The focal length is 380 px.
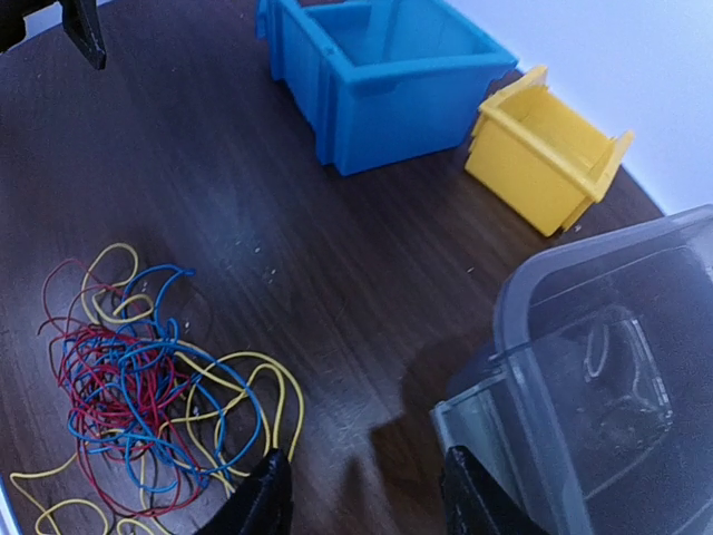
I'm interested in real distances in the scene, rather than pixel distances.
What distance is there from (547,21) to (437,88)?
317mm

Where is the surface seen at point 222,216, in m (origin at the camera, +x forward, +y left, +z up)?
(0.284, 0.110, 0.038)

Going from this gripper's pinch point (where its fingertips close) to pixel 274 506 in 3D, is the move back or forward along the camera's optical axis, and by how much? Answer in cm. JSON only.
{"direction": "back", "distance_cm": 1.8}

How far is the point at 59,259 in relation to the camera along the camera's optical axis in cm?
24.7

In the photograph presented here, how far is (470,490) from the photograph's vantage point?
0.226 feet

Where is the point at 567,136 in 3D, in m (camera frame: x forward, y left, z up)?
(0.373, -0.236, 0.147)

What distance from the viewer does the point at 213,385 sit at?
0.737 ft

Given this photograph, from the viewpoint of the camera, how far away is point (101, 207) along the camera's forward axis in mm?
274

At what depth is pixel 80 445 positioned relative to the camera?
18.7 centimetres

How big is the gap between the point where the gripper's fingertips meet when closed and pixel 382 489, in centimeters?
14.3

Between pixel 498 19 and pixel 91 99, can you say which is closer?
pixel 91 99

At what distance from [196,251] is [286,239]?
7.0cm

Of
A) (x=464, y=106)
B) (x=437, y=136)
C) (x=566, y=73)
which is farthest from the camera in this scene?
(x=566, y=73)

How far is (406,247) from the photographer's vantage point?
0.951 feet

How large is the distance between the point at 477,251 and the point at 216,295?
0.20 metres

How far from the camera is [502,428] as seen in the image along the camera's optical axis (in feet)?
0.44

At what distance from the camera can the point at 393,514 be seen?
0.20 meters

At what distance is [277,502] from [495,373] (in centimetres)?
9.4

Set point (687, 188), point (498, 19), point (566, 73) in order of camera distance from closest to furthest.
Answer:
point (687, 188)
point (566, 73)
point (498, 19)

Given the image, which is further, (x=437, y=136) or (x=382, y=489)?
(x=437, y=136)

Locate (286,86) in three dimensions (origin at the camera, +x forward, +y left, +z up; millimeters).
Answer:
(367, 80, 190)

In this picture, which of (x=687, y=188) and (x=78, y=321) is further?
(x=687, y=188)

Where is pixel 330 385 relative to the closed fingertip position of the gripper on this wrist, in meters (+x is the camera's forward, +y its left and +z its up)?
(0.143, 0.022, -0.023)

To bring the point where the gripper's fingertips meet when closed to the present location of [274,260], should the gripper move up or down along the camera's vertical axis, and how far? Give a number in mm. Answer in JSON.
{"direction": "up", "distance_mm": 58}

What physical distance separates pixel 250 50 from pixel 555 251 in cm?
42.2

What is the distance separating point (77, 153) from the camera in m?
0.30

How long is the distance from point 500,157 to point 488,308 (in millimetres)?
126
